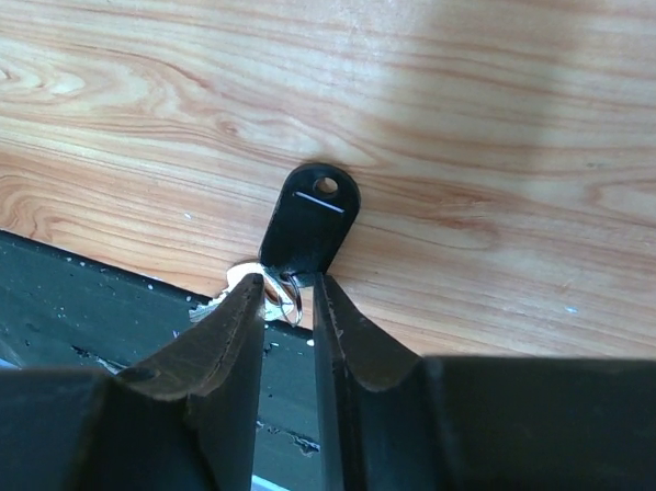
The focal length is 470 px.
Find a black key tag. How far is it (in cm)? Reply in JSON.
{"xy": [318, 203], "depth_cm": 13.2}
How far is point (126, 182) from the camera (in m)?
0.17
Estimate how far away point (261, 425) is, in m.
0.21
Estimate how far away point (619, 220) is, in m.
0.10
